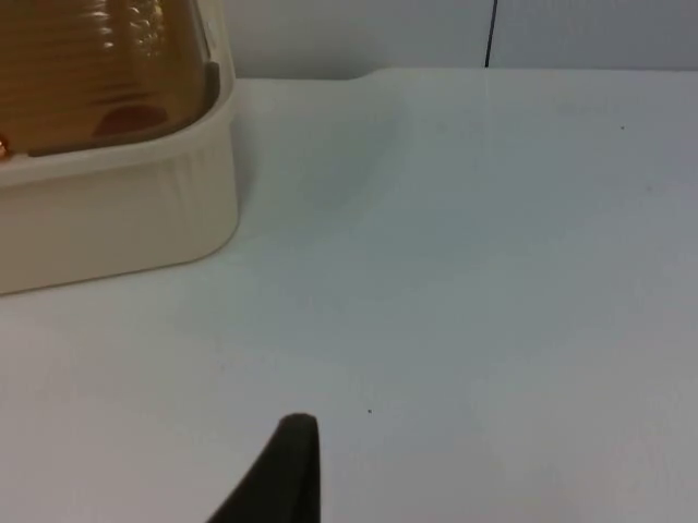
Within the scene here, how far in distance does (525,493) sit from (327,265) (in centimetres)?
24.0

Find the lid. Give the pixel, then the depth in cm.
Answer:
[99, 65], 45.3 cm

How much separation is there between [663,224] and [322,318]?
31.3 centimetres

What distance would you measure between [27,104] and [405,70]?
0.455m

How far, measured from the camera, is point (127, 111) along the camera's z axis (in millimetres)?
456

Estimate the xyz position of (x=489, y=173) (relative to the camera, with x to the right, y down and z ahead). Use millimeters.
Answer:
(136, -103, 642)

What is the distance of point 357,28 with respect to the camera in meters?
0.751

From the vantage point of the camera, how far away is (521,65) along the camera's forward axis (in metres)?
0.774

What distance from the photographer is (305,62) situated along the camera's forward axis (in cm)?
78.8

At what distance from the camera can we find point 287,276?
552 mm

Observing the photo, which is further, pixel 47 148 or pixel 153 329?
pixel 153 329

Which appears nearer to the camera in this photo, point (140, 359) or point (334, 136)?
point (140, 359)

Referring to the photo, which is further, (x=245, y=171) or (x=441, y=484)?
(x=245, y=171)

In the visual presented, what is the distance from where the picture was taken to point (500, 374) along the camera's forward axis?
48.0 centimetres

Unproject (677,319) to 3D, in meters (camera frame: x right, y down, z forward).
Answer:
(0.252, 0.030, 0.512)

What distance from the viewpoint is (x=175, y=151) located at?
0.460 metres

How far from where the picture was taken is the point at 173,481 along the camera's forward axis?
0.429m

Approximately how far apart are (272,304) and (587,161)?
344 millimetres
